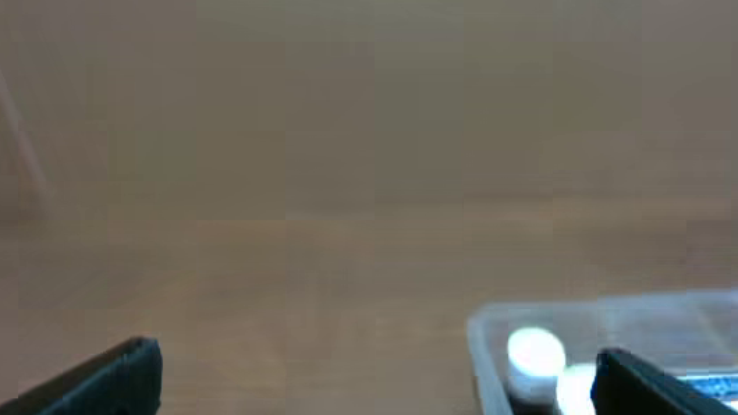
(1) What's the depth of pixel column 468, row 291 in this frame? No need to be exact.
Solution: 453 millimetres
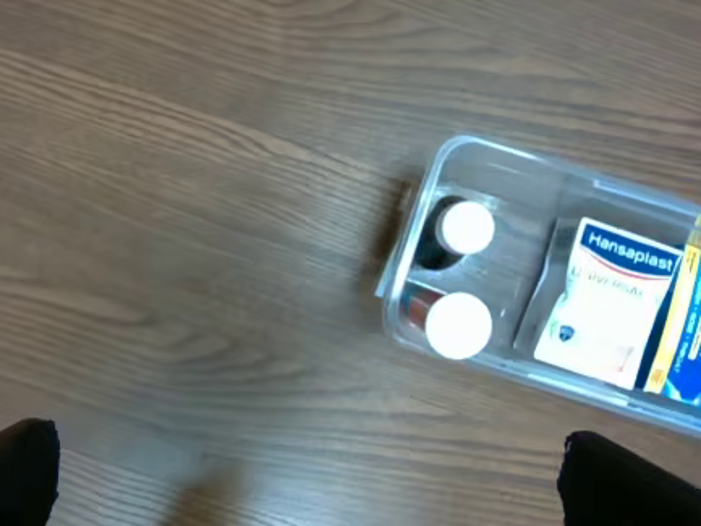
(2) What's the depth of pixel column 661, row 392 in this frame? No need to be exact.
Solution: 388 millimetres
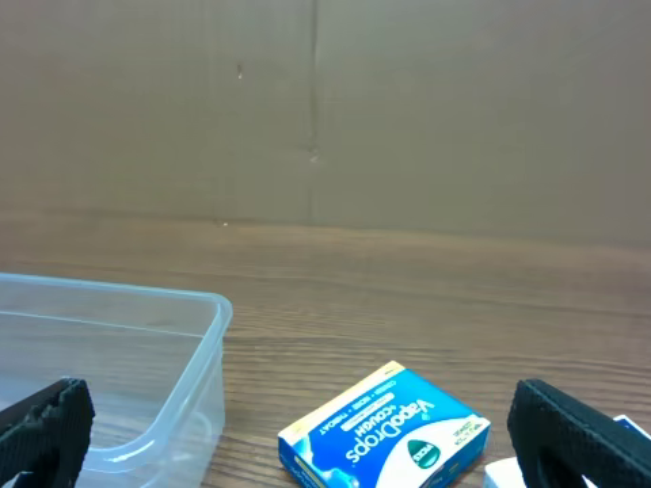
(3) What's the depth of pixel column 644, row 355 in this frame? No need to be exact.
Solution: 395 millimetres
